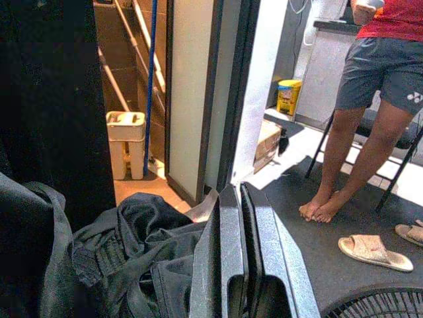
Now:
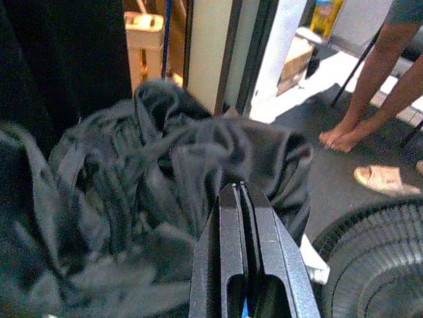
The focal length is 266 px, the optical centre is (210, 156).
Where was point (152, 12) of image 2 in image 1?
[134, 110]
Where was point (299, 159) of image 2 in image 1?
hidden
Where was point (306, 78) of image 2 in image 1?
[279, 154]
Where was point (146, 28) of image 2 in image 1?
[129, 123]
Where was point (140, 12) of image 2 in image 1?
[123, 111]
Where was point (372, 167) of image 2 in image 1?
[354, 237]
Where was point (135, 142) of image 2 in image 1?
[118, 258]
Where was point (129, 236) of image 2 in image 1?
out of view
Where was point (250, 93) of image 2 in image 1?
[229, 175]
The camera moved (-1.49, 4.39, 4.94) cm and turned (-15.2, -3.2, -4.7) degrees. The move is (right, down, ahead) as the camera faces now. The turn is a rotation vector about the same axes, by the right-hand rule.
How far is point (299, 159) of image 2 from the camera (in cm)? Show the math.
Match in image 1: hidden, so can't triangulate
Estimated depth: about 29.8 cm
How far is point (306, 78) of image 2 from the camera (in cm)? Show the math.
Match in image 1: (279, 154)
Lens distortion: small
Without the rotation = (279, 154) rotated by (15.2, 3.2, 4.7) degrees = (301, 88)
Shift in y = 88 - 78 = 10 px
Pixels from centre = 88 - 156 = -68 px
Depth = (focal length * move down - pixels from centre * move ahead) / shift = (266 * 4.39 - (-68) * 4.94) / 10 = (1167.74 - (-335.92)) / 10 = 1503.66 / 10 = 150.4 cm
